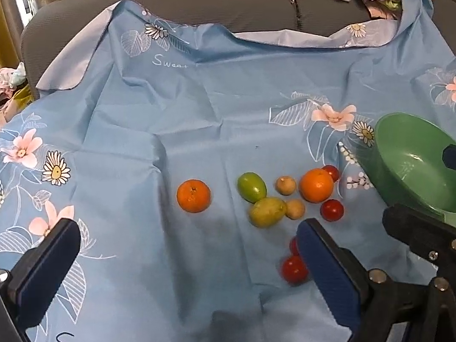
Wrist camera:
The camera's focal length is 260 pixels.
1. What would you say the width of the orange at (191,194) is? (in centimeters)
It measures about 4.2 cm.
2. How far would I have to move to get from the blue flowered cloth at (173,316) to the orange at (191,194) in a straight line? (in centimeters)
Around 14.5 cm.
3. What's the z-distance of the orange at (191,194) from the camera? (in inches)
Roughly 12.2 in.
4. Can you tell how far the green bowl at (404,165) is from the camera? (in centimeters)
I'd estimate 33.0 cm.
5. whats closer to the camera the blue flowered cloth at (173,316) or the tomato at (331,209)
That would be the blue flowered cloth.
